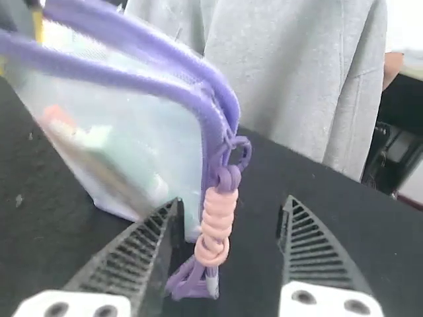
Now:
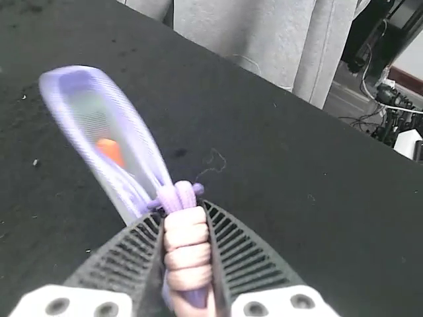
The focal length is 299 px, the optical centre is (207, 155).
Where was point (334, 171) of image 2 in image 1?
out of view
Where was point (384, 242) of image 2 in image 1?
out of view
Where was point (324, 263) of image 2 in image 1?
out of view
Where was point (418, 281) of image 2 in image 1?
out of view
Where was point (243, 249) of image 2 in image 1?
on the gripper
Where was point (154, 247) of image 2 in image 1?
on the gripper
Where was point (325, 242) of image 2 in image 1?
out of view
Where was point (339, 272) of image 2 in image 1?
out of view
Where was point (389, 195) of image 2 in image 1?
out of view
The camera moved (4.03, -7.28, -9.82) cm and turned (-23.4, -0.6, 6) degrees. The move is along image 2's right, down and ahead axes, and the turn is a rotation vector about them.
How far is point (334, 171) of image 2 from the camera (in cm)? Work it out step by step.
Match in image 1: out of view, so can't triangulate
Depth by eye ≈ 34.4 cm
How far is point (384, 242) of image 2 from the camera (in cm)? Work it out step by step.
Match in image 1: out of view, so can't triangulate
Depth by eye ≈ 32.4 cm
